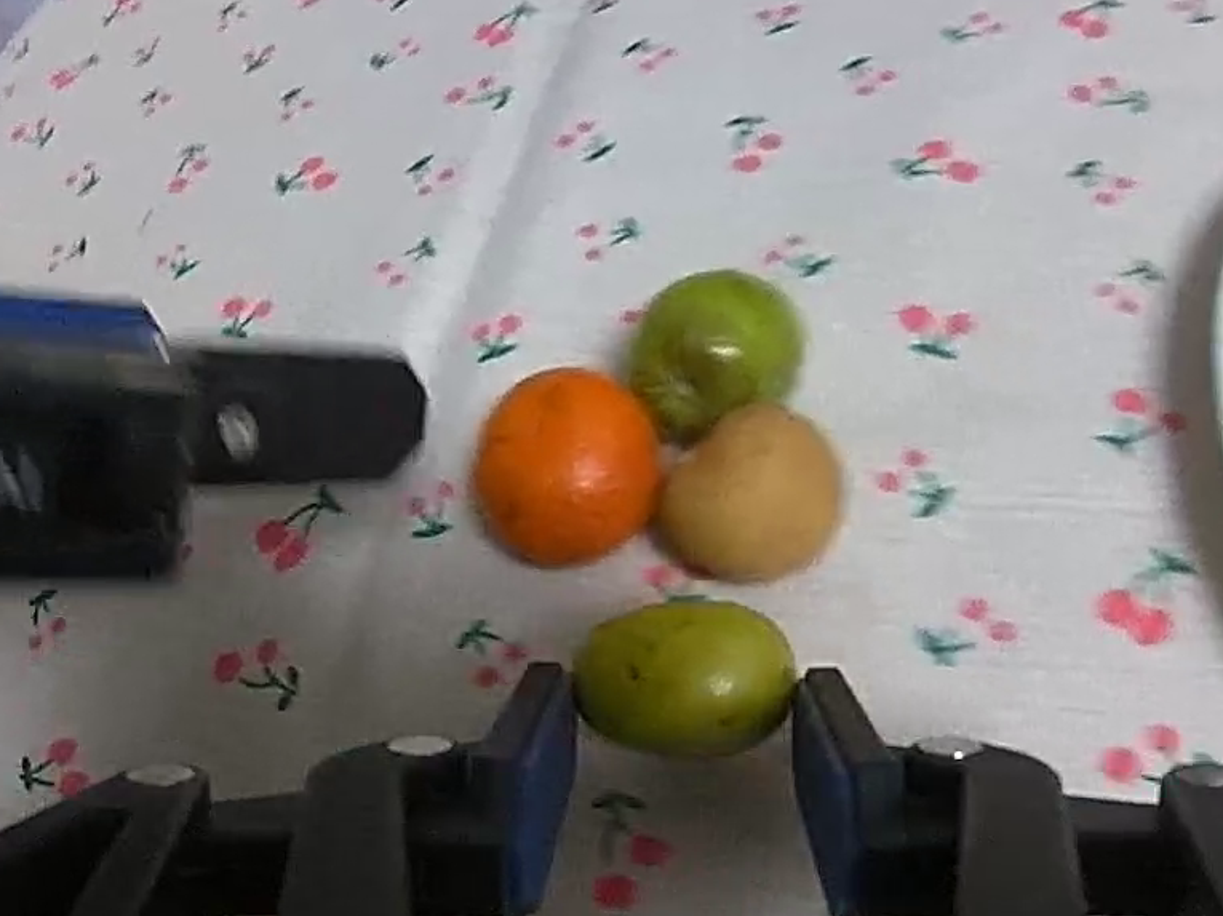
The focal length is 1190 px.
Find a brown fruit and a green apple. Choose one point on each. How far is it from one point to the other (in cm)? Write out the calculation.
Brown fruit: at (752, 493), depth ~ 18.5 cm
Green apple: at (715, 352), depth ~ 20.0 cm
Difference in the image plane ~ 2.3 cm
Depth difference = 20.0 - 18.5 = 1.5 cm
Straight-line distance = sqrt(difference in the image plane**2 + depth difference**2) = sqrt(2.3**2 + 1.5**2) = 2.7 cm
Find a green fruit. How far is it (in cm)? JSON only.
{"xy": [688, 677], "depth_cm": 14.1}
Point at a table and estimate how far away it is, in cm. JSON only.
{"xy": [856, 13], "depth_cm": 28.6}
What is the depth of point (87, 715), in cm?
20.3
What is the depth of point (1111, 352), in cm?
21.6
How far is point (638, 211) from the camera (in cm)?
25.7
